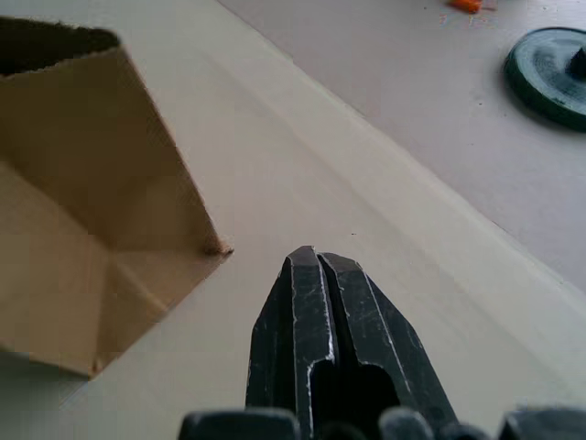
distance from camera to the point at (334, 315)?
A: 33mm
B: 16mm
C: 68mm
C
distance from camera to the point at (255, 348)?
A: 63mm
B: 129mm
A
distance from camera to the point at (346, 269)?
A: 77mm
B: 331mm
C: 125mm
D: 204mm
A
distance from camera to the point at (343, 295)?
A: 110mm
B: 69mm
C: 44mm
B
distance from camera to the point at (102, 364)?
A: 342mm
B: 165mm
B
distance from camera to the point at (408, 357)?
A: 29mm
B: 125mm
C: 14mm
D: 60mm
D
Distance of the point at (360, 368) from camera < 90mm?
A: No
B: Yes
B
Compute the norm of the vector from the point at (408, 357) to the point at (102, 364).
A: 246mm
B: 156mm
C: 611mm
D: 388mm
B
